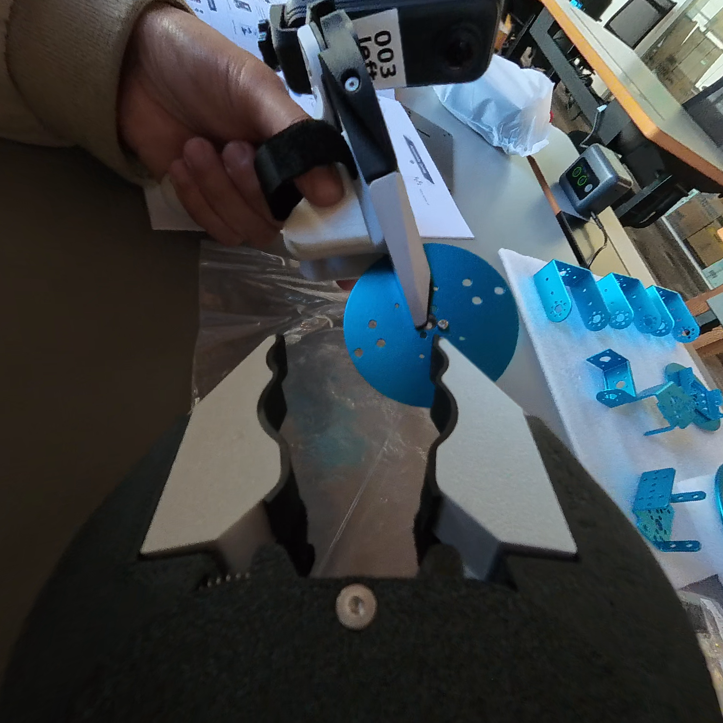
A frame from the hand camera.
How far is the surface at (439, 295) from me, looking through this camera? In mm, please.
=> 159mm, roughly.
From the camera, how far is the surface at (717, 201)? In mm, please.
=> Roughly 3173mm from the viewpoint.
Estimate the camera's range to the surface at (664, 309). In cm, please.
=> Estimated at 39.5cm.
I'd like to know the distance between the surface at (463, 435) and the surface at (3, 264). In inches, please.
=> About 8.8in.
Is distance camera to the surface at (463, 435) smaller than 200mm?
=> yes
